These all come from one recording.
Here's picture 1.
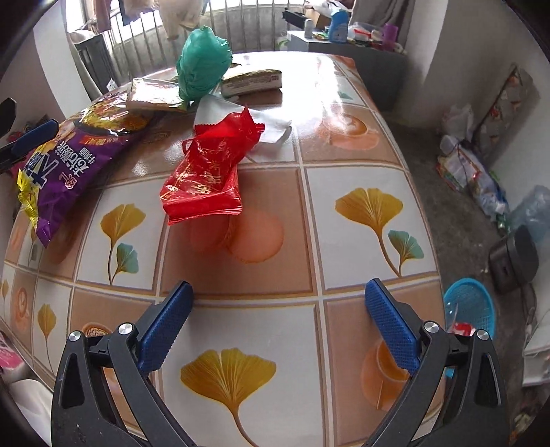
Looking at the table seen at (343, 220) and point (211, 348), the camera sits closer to point (211, 348).
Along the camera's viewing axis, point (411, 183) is 15.8 cm out.
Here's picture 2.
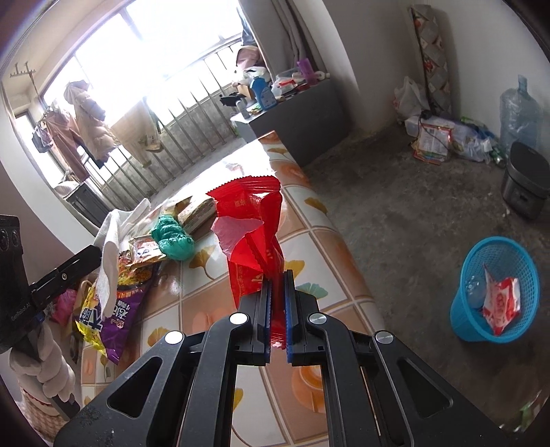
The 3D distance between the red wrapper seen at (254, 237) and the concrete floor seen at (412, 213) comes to 80.7 cm.
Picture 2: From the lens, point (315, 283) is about 20.2 cm away.
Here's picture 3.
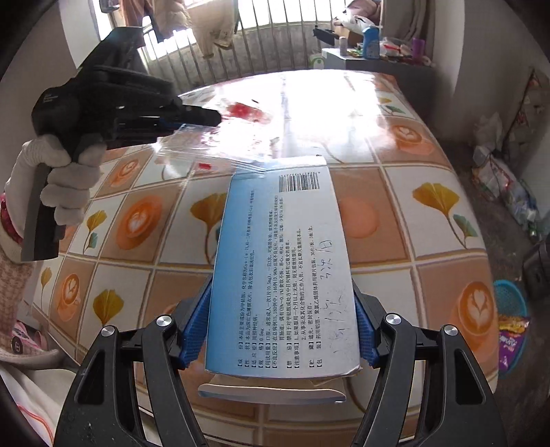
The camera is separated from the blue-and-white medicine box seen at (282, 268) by 9.8 cm.
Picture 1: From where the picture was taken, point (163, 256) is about 12.3 cm away.
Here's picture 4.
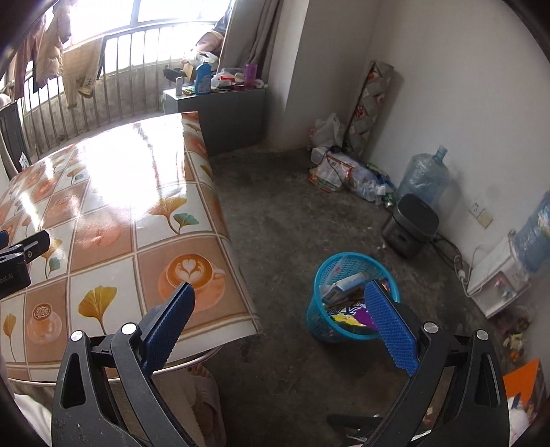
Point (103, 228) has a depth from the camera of 19.7 cm.
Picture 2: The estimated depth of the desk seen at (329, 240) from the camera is 24.7 cm.
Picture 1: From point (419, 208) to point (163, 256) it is 19.2 cm.
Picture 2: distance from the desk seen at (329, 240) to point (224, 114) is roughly 232.6 cm
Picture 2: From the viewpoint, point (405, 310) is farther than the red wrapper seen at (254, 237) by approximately 41.5 cm.
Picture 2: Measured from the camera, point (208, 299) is 24.5 cm away.
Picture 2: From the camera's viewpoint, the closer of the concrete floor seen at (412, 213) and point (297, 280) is point (297, 280).
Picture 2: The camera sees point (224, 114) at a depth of 207.3 cm.
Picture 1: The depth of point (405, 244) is 12.5 cm.
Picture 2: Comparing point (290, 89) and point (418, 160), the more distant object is point (290, 89).
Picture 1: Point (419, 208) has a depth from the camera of 14.3 cm.
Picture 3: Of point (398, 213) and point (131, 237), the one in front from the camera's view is point (398, 213).
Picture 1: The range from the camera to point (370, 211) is 13.7 cm.
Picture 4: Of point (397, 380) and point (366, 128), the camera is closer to point (397, 380).
